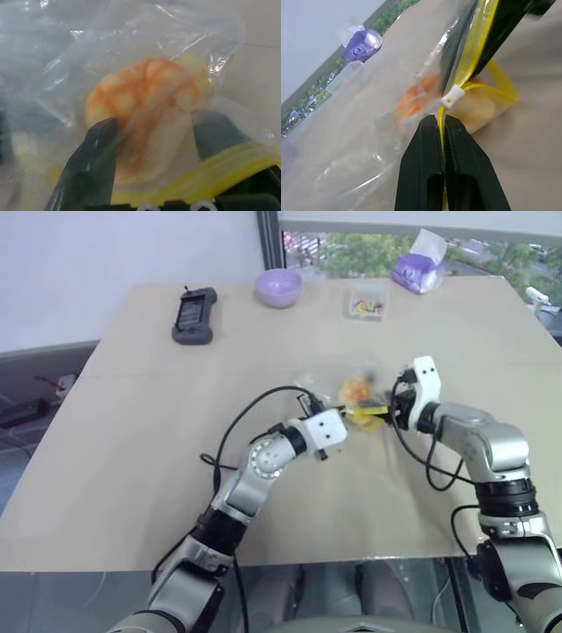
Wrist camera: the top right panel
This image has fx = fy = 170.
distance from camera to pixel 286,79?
Pixel 286,79 sits 23.4 inches from the camera.
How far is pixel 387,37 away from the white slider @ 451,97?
Straight-line distance, pixel 387,37 to the white slider @ 451,97: 21.8 inches.
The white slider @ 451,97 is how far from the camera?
Judging by eye, the white slider @ 451,97 is 3.4 inches from the camera.
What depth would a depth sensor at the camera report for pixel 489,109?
The camera depth at pixel 489,109 is 5.0 inches.
